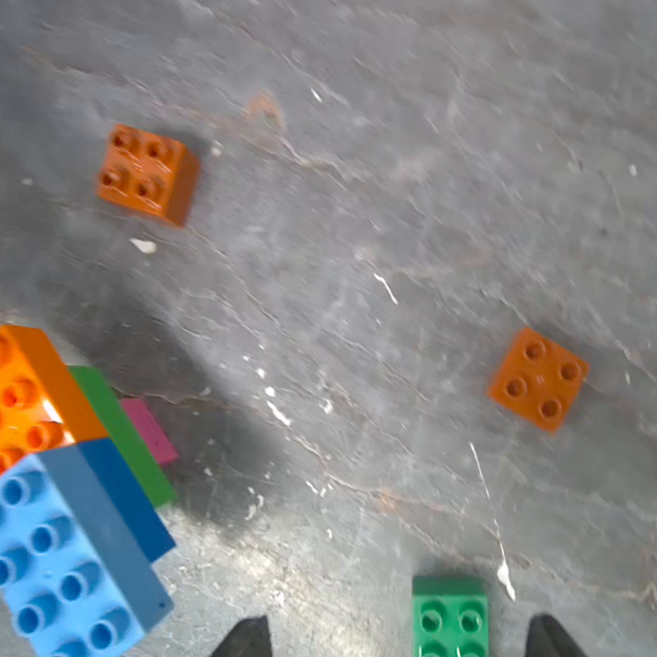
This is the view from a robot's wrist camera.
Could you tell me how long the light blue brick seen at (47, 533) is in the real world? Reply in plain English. I'd say 6.1 cm.
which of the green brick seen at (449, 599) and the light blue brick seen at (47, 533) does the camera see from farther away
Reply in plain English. The green brick lies farther out.
